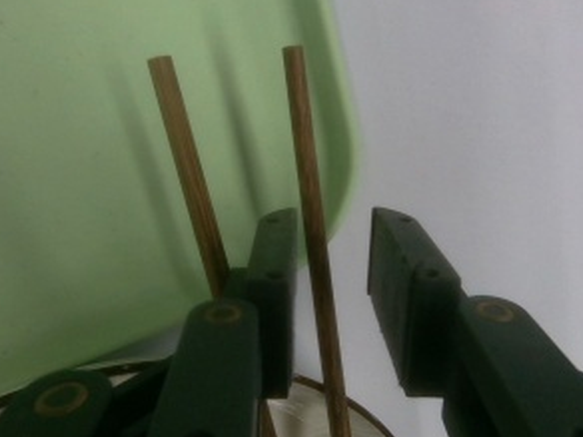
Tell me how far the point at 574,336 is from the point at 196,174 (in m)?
0.162

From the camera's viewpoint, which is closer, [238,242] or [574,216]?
[238,242]

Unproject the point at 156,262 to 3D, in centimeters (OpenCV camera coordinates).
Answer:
(-3.4, 1.1, 10.9)

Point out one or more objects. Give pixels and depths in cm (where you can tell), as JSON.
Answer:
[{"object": "plate", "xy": [312, 426]}, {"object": "green tray", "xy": [22, 176], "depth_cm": 9.7}]

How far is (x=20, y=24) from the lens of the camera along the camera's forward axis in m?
0.092

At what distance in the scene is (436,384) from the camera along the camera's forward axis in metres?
0.076

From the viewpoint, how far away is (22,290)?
0.100m

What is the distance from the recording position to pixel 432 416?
15.3 cm

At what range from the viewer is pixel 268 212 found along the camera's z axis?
0.112 metres

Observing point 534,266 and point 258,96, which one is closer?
point 258,96

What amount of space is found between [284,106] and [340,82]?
16 mm

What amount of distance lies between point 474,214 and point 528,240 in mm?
28

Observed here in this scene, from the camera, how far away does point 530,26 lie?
13.8 centimetres

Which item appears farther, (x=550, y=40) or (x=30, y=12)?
(x=550, y=40)

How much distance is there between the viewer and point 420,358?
0.244ft

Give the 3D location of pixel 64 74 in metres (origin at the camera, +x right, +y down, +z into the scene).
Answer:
(-0.050, -0.032, 0.096)

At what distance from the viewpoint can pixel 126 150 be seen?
10.3 cm

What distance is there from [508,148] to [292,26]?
8.4 centimetres
